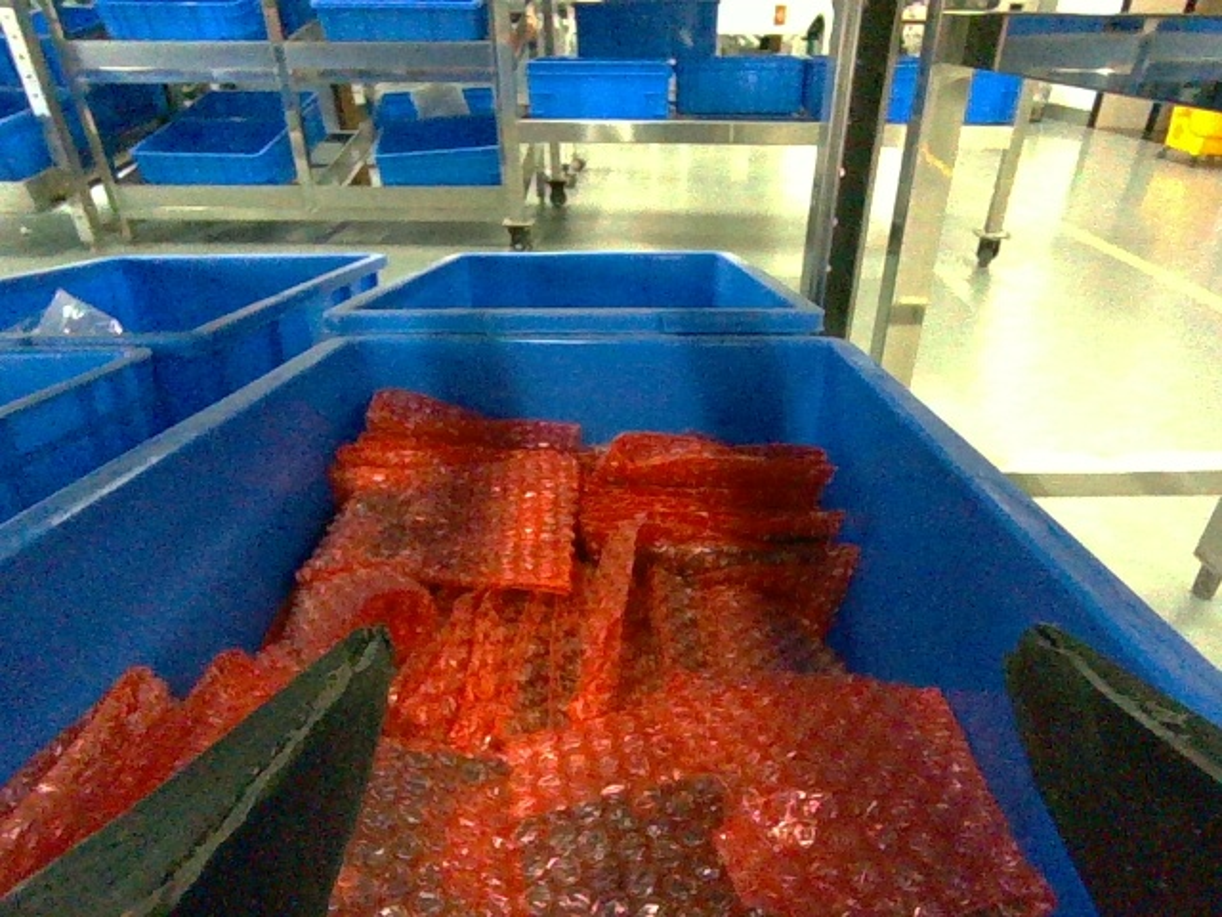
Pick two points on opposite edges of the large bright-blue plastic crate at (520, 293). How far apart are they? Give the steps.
Physical size ≈ 34.7 cm
Opposite edges: (371, 293), (795, 293)
Size in pixels = 795 - 371 = 424 px
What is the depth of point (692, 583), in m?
0.408
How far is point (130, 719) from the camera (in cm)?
25.2
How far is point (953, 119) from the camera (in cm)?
70.3
